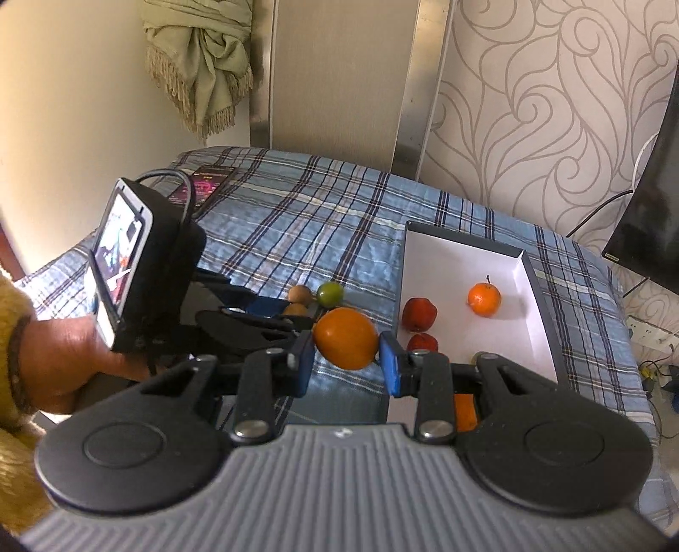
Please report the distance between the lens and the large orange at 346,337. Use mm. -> Looks like 128 millimeters.
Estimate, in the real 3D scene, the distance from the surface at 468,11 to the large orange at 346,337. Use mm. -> The distance is about 608 millimeters.
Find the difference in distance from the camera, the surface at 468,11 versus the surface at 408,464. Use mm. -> Estimated 363 millimeters.
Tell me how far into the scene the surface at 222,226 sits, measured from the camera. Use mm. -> I'd estimate 408 millimeters.
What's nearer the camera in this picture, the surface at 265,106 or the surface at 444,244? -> The surface at 444,244 is nearer the lens.
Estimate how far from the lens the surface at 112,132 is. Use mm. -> 440 millimeters, roughly.
